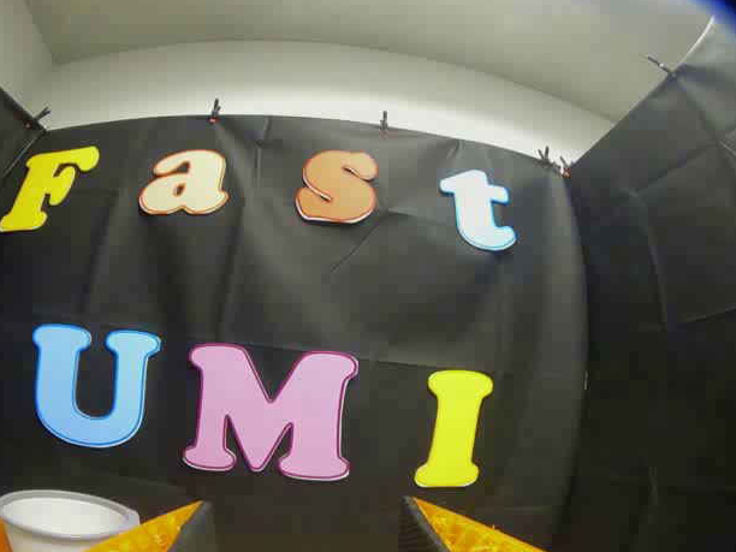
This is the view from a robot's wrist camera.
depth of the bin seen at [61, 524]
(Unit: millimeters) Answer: That's 319 millimeters.
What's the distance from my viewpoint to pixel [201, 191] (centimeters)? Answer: Depth: 84.9 centimeters.
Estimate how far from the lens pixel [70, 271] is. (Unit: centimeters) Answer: Somewhere near 68.8 centimeters.
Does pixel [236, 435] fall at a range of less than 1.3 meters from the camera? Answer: yes
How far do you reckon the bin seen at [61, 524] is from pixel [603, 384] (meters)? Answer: It's about 1.152 meters.
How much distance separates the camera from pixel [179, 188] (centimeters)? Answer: I'd say 84.5 centimeters.
